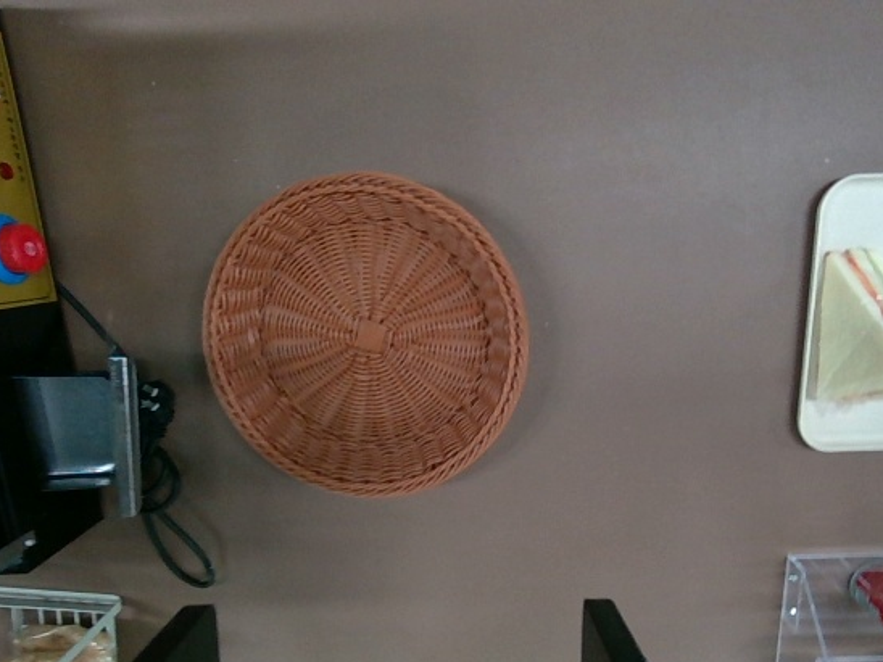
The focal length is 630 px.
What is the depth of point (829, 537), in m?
0.656
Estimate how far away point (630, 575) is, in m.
0.672
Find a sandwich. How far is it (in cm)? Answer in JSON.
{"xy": [874, 331], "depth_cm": 59.6}
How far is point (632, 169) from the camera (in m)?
0.568
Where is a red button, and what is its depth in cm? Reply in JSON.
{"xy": [7, 248], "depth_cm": 51.6}
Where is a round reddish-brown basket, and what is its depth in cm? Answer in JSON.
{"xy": [366, 334], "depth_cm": 59.5}
